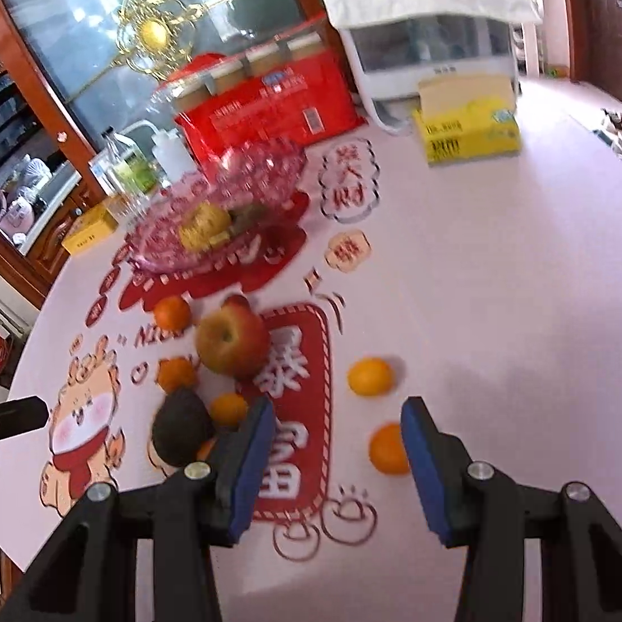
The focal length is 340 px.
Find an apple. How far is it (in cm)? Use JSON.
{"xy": [231, 337], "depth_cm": 28.5}
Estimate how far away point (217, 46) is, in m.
0.496
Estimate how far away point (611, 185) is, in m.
0.308
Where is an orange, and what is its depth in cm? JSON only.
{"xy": [387, 454], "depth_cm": 21.1}
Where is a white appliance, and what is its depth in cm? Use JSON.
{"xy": [396, 36], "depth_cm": 35.0}
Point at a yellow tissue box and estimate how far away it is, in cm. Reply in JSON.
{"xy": [484, 127], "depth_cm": 35.6}
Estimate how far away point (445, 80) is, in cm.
37.1
